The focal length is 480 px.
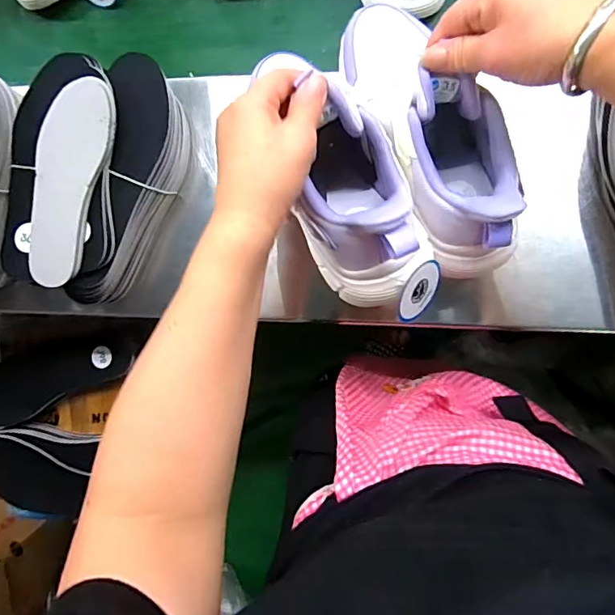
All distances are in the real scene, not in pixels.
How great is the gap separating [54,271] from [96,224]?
0.06 meters

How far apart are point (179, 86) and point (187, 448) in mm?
350

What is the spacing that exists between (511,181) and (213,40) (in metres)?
0.34

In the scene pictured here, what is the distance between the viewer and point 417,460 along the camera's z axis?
377 millimetres

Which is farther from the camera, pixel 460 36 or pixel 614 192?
pixel 614 192

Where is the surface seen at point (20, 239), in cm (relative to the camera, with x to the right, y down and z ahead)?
(-26.5, -6.3, 41.7)

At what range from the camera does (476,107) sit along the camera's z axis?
1.049 feet

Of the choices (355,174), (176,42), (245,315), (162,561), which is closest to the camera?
(162,561)

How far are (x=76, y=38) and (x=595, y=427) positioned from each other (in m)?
1.11

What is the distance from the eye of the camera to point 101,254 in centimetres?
40.6

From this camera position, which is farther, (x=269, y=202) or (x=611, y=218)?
(x=611, y=218)

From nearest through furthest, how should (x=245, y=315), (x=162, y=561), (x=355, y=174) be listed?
1. (x=162, y=561)
2. (x=245, y=315)
3. (x=355, y=174)

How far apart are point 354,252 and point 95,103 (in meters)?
0.25

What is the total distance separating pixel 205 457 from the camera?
10.38 inches

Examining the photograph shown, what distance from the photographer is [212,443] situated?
267 millimetres

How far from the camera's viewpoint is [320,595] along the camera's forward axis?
20.4 cm

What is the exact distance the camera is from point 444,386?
47.8cm

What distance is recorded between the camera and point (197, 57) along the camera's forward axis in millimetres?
474

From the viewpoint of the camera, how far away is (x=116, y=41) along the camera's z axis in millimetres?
471

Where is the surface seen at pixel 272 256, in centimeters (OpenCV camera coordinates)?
(-4.7, -6.7, 58.9)

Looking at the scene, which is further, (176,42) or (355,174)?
(176,42)

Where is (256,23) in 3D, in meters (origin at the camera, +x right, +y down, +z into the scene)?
(-0.054, -0.297, 0.470)

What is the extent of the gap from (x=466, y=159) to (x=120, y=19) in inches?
15.53
